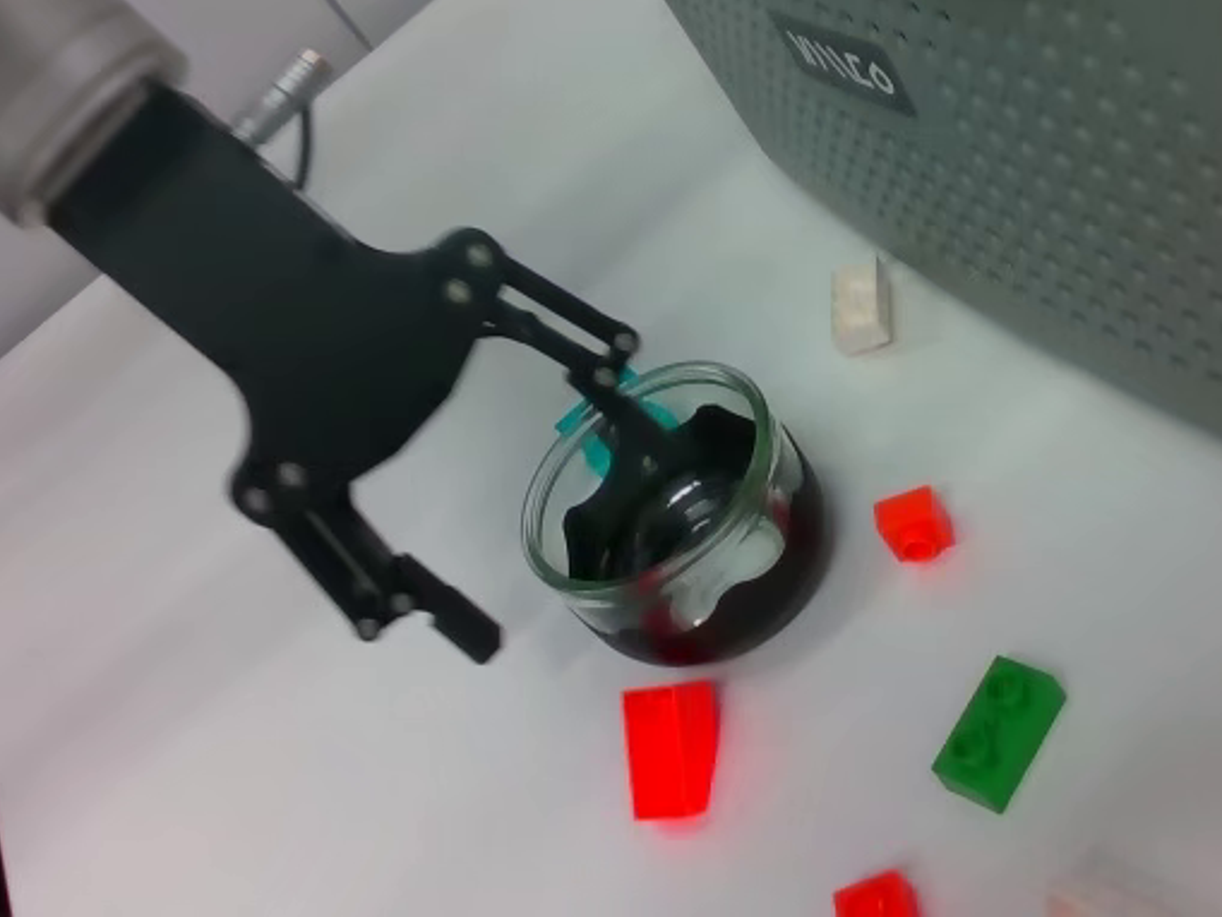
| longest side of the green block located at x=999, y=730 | 3.3 centimeters |
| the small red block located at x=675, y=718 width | 2.2 centimeters |
